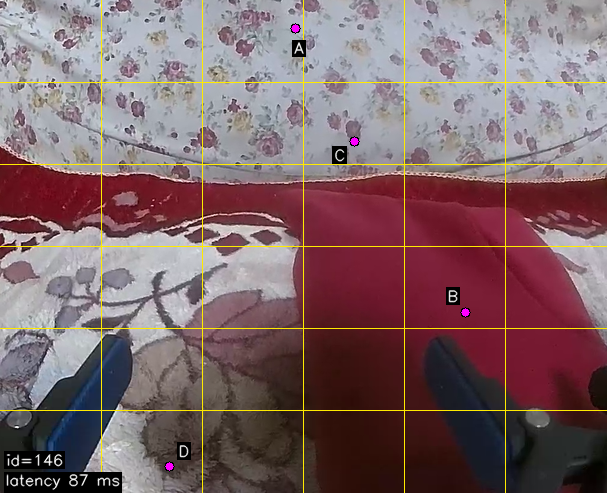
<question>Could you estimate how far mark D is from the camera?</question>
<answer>That's 158 millimeters.</answer>
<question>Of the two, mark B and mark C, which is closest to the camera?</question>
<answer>Mark B.</answer>
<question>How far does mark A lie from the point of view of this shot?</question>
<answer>Depth: 392 millimeters.</answer>
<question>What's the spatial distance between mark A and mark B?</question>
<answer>I get 381 millimeters.</answer>
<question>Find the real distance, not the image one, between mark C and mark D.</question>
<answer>They're about 384 millimeters apart.</answer>
